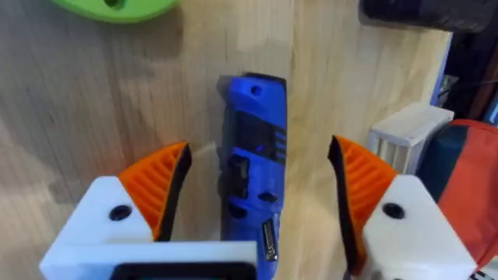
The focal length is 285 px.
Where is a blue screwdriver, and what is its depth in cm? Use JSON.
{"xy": [253, 158], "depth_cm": 19.8}
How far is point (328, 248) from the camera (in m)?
0.410
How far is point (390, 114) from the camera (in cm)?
37.6
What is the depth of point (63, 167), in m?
0.156
